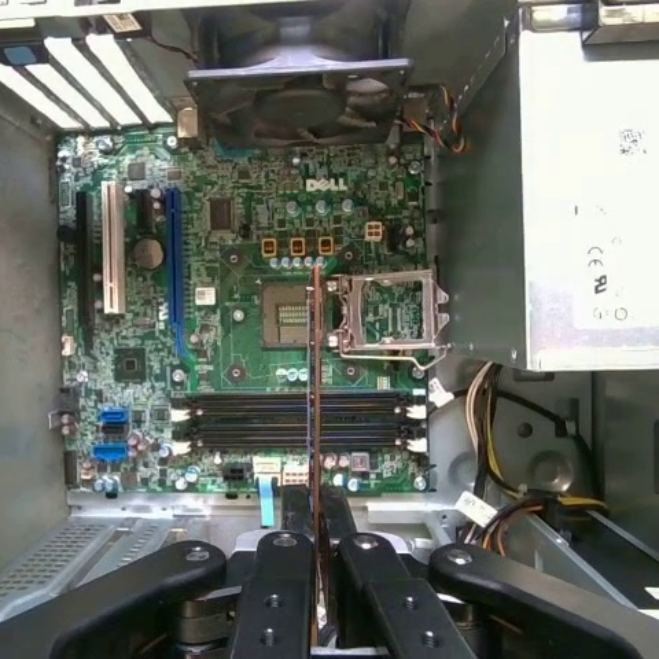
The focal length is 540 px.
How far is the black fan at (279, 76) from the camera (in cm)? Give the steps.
Real size: about 8.8 cm
Opposite edges: (187, 82), (410, 68)
Size in pixels = sqrt((410 - 187)^2 + (82 - 68)^2) = 223 px
Distance = focal length * real size / size in pixels = 540 * 8.8 / 223 = 21.3 cm
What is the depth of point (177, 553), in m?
0.114
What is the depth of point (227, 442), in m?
0.356
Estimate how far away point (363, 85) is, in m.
0.228
